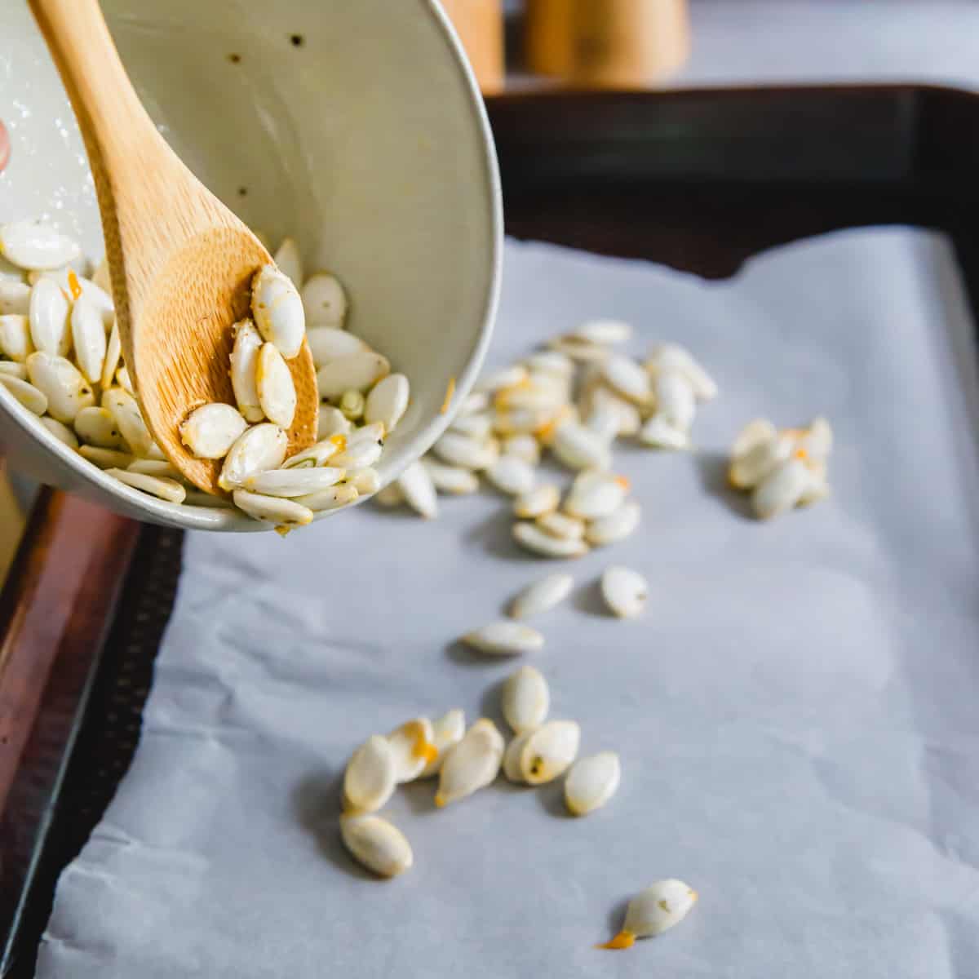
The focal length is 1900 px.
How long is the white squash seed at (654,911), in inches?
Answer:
0.8 in
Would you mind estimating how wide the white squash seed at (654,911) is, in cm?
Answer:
0.8 cm
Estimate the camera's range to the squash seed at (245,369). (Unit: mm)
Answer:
352 mm
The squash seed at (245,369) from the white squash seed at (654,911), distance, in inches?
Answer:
5.0 in
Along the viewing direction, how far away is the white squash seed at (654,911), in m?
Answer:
0.354 m
